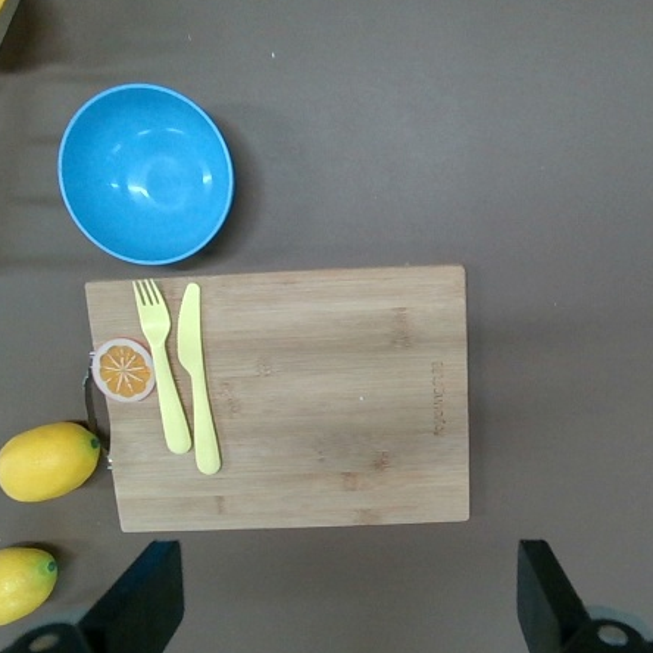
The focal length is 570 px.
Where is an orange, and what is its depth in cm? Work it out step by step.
Location: (122, 364)
Opposite edges: (124, 339), (124, 400)
Apparent size = 400 - 339 = 61 px
True size ≈ 5.5 cm
Distance = focal length * true size / apparent size = 570 * 5.5 / 61 = 51.4 cm
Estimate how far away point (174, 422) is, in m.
0.51
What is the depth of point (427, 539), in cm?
54.8
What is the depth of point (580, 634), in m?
0.11
